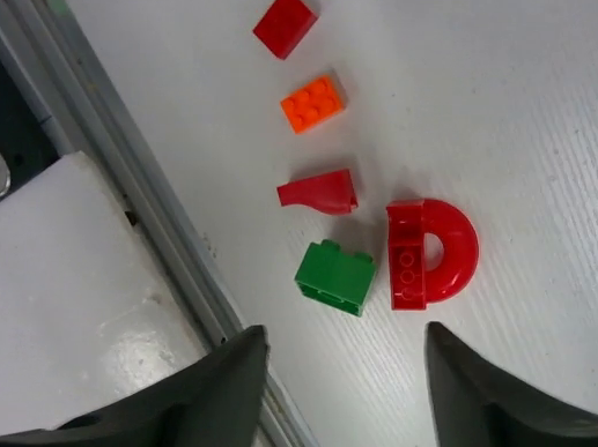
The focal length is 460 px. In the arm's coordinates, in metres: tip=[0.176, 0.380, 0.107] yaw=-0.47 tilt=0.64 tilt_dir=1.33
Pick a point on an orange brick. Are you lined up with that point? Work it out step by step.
Orange brick: pixel (311, 104)
Spot straight below the gripper: (370, 290)
Error right in the image ≈ -0.028 m
Error up in the image ≈ 0.079 m
Image right, in the arm's axes = (cos(yaw), sin(yaw)) = (cos(-0.47), sin(-0.47)) = (0.892, -0.453)
Image up, in the arm's axes = (-sin(yaw), cos(yaw)) = (0.453, 0.892)
Move = error right × image right + error up × image up = -0.028 × (0.892, -0.453) + 0.079 × (0.453, 0.892) = (0.011, 0.083) m
New position = tip + move = (0.176, 0.380) + (0.011, 0.083) = (0.187, 0.463) m
Distance to move = √(0.011² + 0.083²) = 0.084 m
Lined up (within 0.02 m)? 0.084 ≥ 0.02, so no
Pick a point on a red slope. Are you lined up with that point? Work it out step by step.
Red slope: pixel (319, 193)
Spot straight below the gripper: (370, 290)
Error right in the image ≈ -0.025 m
Error up in the image ≈ 0.040 m
Image right, in the arm's axes = (cos(yaw), sin(yaw)) = (cos(-0.47), sin(-0.47)) = (0.892, -0.453)
Image up, in the arm's axes = (-sin(yaw), cos(yaw)) = (0.453, 0.892)
Move = error right × image right + error up × image up = -0.025 × (0.892, -0.453) + 0.040 × (0.453, 0.892) = (-0.004, 0.047) m
New position = tip + move = (0.176, 0.380) + (-0.004, 0.047) = (0.172, 0.427) m
Distance to move = √((-0.004)² + 0.047²) = 0.047 m
Lined up (within 0.02 m)? 0.047 ≥ 0.02, so no
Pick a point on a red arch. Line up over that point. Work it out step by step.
Red arch: pixel (429, 253)
Spot straight below the gripper: (370, 290)
Error right in the image ≈ 0.025 m
Error up in the image ≈ 0.011 m
Image right, in the arm's axes = (cos(yaw), sin(yaw)) = (cos(-0.47), sin(-0.47)) = (0.892, -0.453)
Image up, in the arm's axes = (-sin(yaw), cos(yaw)) = (0.453, 0.892)
Move = error right × image right + error up × image up = 0.025 × (0.892, -0.453) + 0.011 × (0.453, 0.892) = (0.027, -0.002) m
New position = tip + move = (0.176, 0.380) + (0.027, -0.002) = (0.203, 0.378) m
Distance to move = √(0.027² + (-0.002)²) = 0.027 m
Lined up already (within 0.02 m)? 0.027 ≥ 0.02, so no
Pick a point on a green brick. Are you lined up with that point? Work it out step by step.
Green brick: pixel (334, 278)
Spot straight below the gripper: (370, 290)
Error right in the image ≈ -0.015 m
Error up in the image ≈ 0.006 m
Image right, in the arm's axes = (cos(yaw), sin(yaw)) = (cos(-0.47), sin(-0.47)) = (0.892, -0.453)
Image up, in the arm's axes = (-sin(yaw), cos(yaw)) = (0.453, 0.892)
Move = error right × image right + error up × image up = -0.015 × (0.892, -0.453) + 0.006 × (0.453, 0.892) = (-0.011, 0.012) m
New position = tip + move = (0.176, 0.380) + (-0.011, 0.012) = (0.165, 0.392) m
Distance to move = √((-0.011)² + 0.012²) = 0.016 m
Lined up (within 0.02 m)? 0.016 < 0.02, so yes
